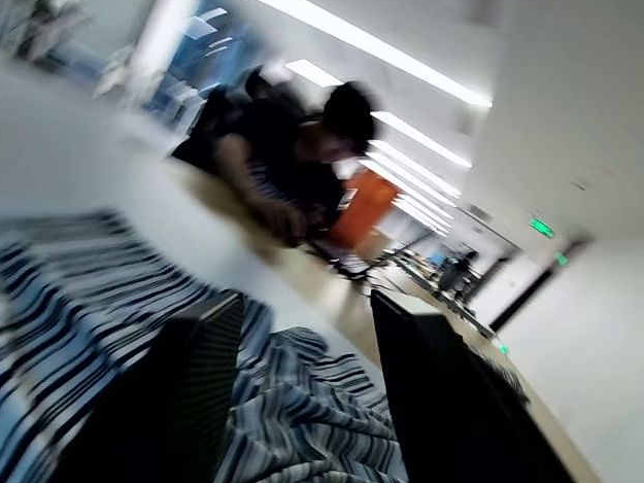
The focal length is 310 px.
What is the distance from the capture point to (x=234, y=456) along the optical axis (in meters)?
0.155

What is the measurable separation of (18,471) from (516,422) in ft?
0.502

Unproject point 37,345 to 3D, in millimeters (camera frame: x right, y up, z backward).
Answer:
(-135, -49, -144)

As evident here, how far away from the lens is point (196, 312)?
74mm

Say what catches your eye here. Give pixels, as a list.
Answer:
- T-shirt [303, 415]

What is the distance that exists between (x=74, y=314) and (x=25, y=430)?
7.2 cm

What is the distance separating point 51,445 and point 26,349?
0.050m

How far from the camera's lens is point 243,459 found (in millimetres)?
156

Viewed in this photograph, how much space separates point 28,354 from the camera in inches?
5.40

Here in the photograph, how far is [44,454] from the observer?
0.108 metres

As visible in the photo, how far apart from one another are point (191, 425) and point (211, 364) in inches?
0.54

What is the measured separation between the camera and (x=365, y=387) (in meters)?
0.301

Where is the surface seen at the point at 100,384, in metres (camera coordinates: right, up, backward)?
(-0.107, -0.069, -0.146)

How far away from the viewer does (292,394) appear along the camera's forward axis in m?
0.210

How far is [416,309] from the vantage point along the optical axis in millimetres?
78
